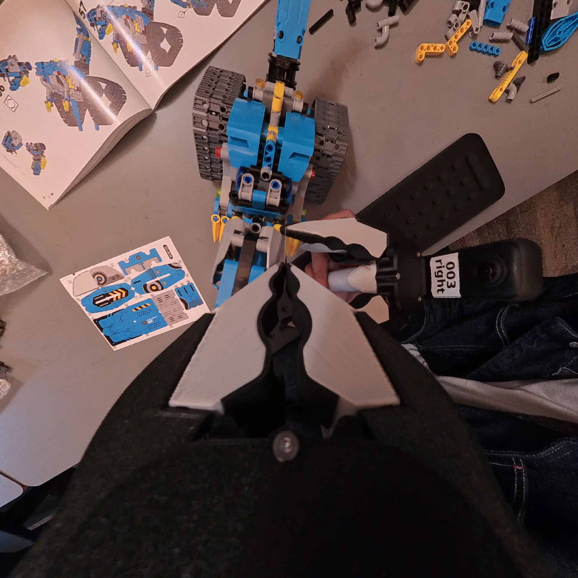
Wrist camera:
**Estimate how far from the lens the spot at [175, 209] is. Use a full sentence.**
The estimated depth of the spot at [175, 209] from the camera is 0.327 metres.

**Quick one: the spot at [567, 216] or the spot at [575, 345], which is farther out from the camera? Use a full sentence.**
When the spot at [575, 345] and the spot at [567, 216] are compared by camera distance, the farther is the spot at [567, 216].

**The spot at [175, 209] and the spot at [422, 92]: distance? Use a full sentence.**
Going straight from the spot at [175, 209] to the spot at [422, 92] covers 0.351 metres.

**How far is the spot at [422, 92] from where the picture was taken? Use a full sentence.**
In camera coordinates, the spot at [422, 92] has a depth of 0.306 metres.

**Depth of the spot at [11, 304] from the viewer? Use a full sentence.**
In camera coordinates, the spot at [11, 304] has a depth of 0.348 metres.

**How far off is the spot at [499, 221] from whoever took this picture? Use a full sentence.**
Measured from the camera, the spot at [499, 221] is 1.104 metres away.

